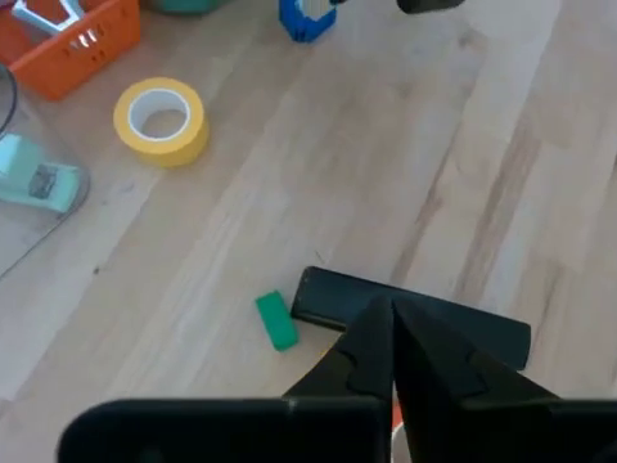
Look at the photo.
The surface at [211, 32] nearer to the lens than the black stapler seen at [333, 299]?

Nope

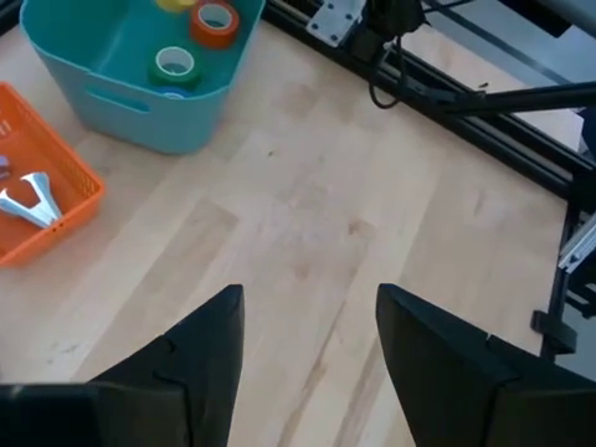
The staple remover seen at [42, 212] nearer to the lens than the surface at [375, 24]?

Yep

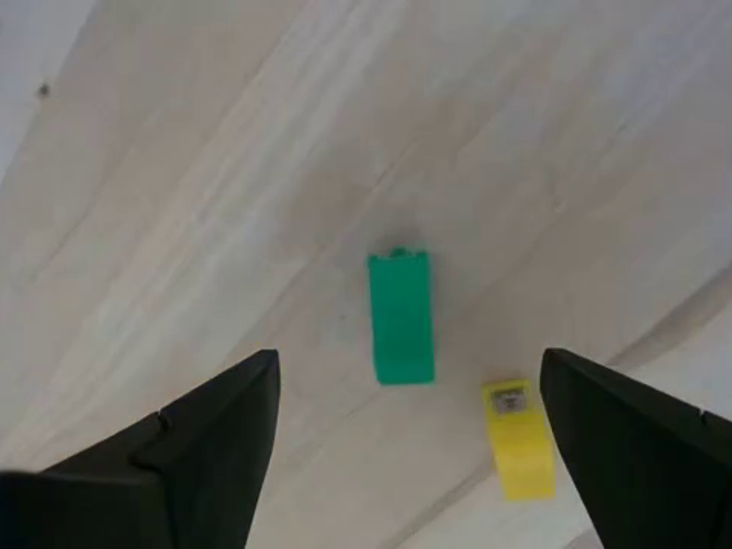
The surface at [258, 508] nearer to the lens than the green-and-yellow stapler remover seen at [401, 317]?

Nope

